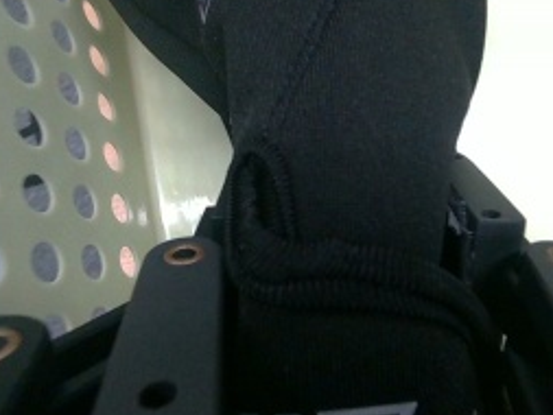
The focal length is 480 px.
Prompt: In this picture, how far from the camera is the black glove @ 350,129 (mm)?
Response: About 75 mm.

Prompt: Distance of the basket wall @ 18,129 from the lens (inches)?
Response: About 4.2 in.

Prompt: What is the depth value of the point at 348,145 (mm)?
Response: About 74 mm.

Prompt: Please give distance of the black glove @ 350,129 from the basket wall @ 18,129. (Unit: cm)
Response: About 7.4 cm.

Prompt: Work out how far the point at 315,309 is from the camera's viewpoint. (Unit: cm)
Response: About 6.7 cm.

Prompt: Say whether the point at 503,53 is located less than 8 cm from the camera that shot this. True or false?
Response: False.

